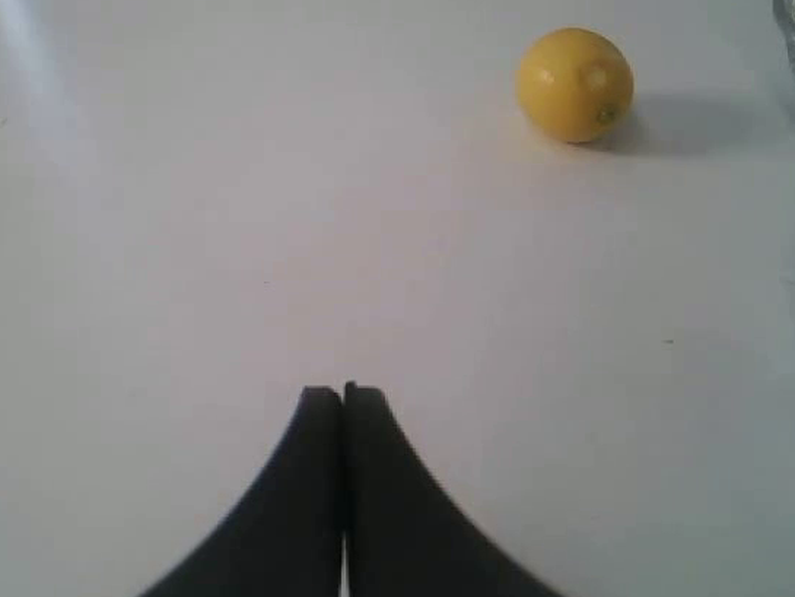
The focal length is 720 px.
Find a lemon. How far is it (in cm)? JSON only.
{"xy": [575, 76], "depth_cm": 37.3}
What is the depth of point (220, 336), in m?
0.317
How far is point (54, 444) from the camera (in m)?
0.279
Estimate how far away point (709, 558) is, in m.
0.233
